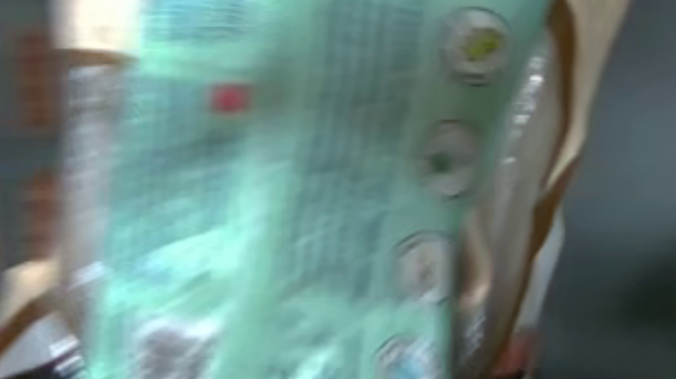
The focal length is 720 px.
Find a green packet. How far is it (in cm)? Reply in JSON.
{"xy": [346, 5], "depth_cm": 12.6}
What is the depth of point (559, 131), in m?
0.148
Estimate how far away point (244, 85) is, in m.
0.130
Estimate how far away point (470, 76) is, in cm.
12.7
